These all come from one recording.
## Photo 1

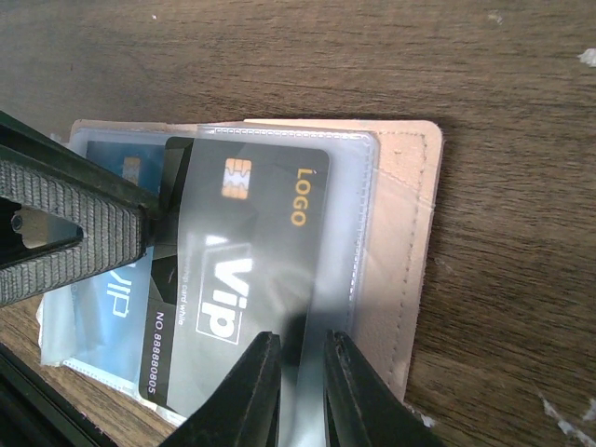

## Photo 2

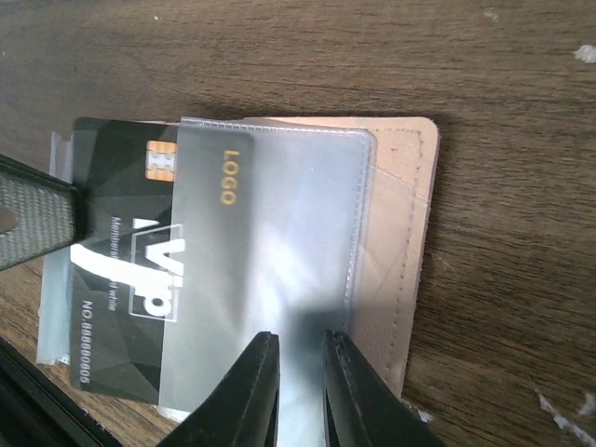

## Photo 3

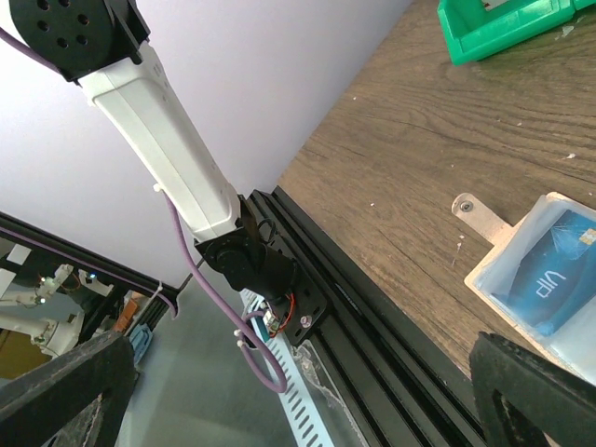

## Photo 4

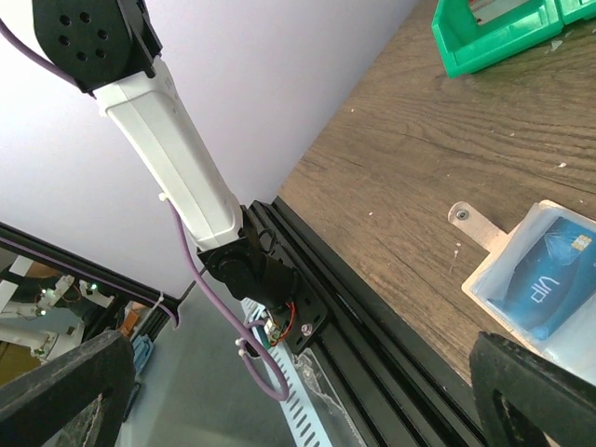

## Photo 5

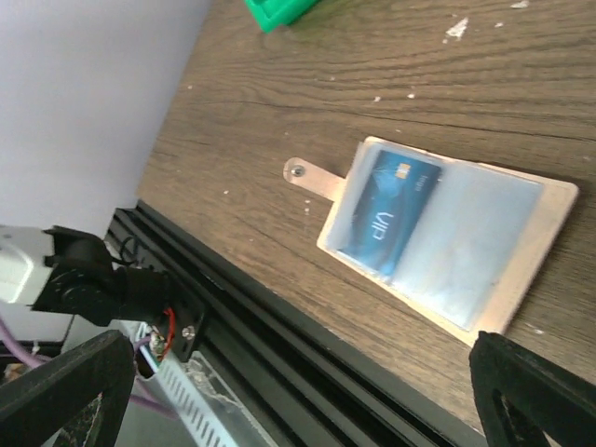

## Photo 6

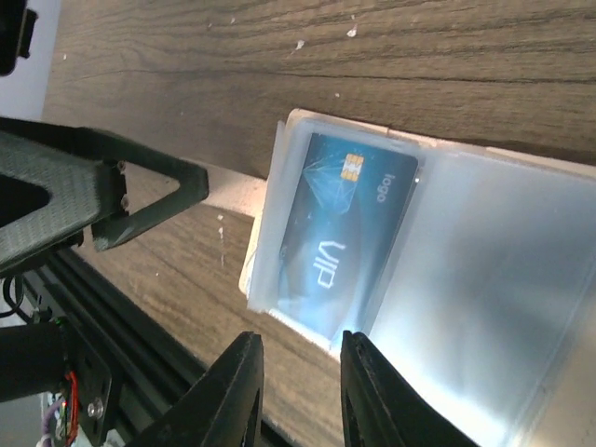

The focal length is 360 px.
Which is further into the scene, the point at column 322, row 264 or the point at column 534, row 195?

point at column 322, row 264

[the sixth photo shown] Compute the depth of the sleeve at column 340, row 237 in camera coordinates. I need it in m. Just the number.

0.159

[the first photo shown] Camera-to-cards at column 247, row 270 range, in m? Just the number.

0.103

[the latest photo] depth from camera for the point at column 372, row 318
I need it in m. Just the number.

0.147

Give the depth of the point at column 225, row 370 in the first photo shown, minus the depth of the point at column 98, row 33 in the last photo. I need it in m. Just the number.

-0.276

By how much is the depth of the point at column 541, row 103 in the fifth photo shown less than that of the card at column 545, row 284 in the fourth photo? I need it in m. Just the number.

0.044

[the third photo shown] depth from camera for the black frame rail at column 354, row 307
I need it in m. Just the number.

0.410

